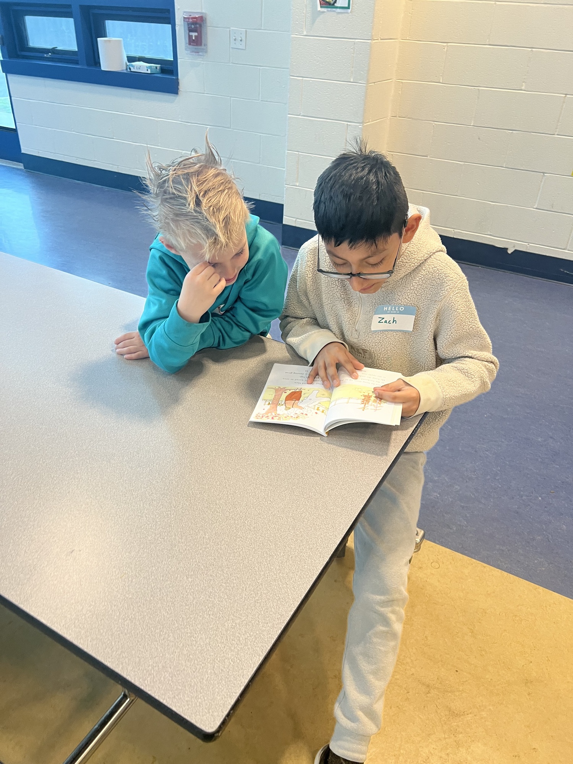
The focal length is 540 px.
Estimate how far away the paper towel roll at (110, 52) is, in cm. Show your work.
Endpoints: (112, 37), (112, 70)
Actual size: about 24.2 cm
Size in pixels = 70 - 37 = 33 px
Depth = focal length * actual size / size in pixels = 540 * 24.2 / 33 = 396.0 cm
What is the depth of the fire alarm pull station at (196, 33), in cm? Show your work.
Endpoints: (194, 12), (195, 54)
Actual size: about 26.9 cm
Size in pixels = sqrt((195 - 194)^2 + (54 - 12)^2) = 42 px
Depth = focal length * actual size / size in pixels = 540 * 26.9 / 42 = 345.9 cm
